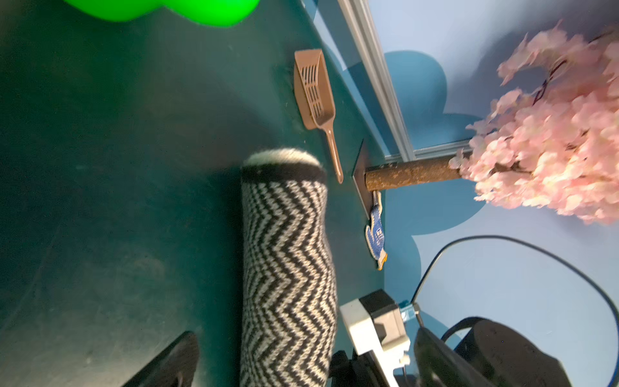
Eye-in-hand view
What's the range from the camera to the brown slotted scoop? Give it in centimeters. Format: JSON
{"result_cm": 32.4}
What's the approach-axis offset to the pink blossom tree from the fingertips? Give it in centimeters. Format: JSON
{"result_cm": 25.9}
Camera view: the pink blossom tree left or right of the gripper? Format: JSON
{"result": "right"}
Move the end effector until it points at the brown slotted scoop — how far in each direction, sideways and vertical? Give it in centimeters. Format: JSON Count left and up as positive.
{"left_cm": -1.0, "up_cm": 8.7}
